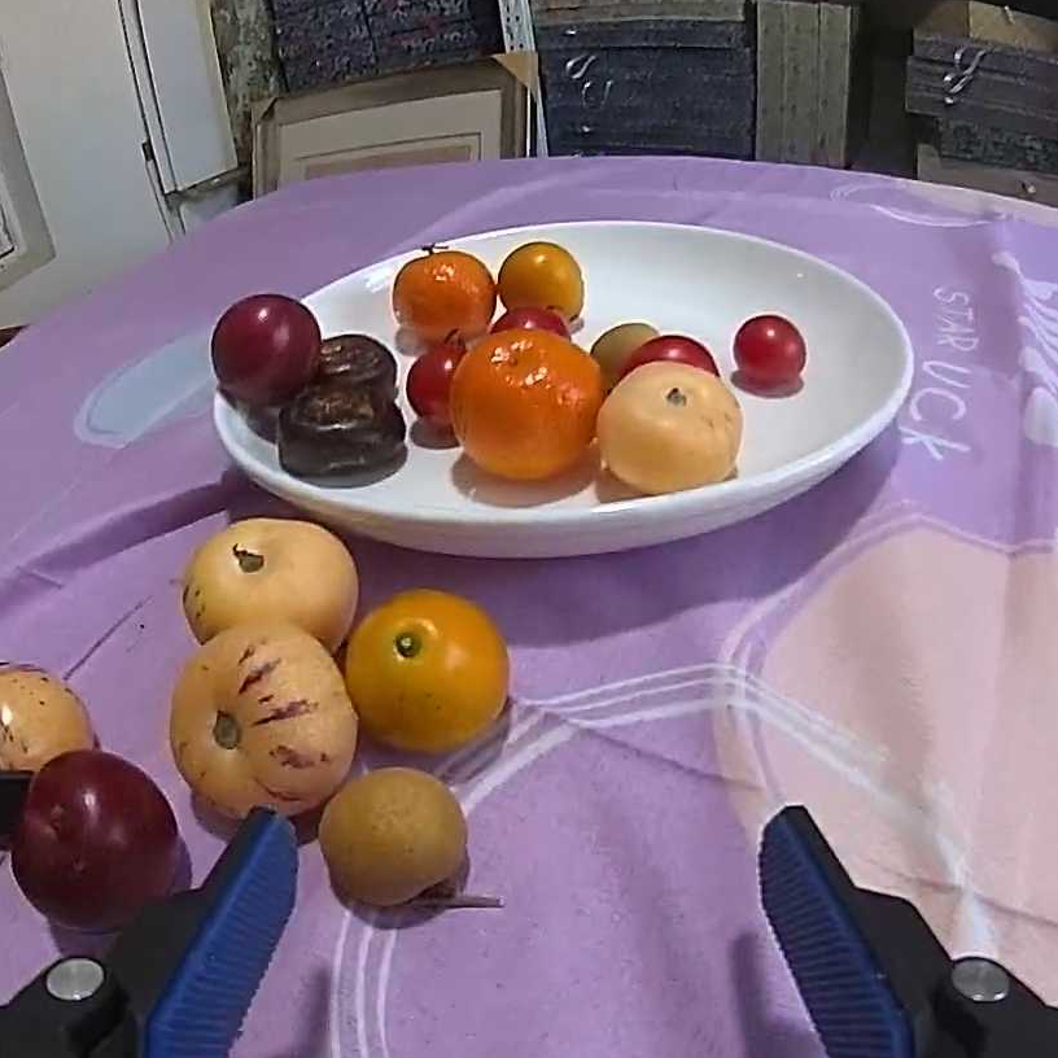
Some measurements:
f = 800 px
[request] Determine whether the small brown fruit near (x=394, y=836) is narrower than 0.014 meters. Yes or no?
[reply] No.
[request] Say how far the red plum near (x=92, y=836) is from the small brown fruit near (x=394, y=836). Tell me briefly.
[reply] About 0.063 meters, straight-line.
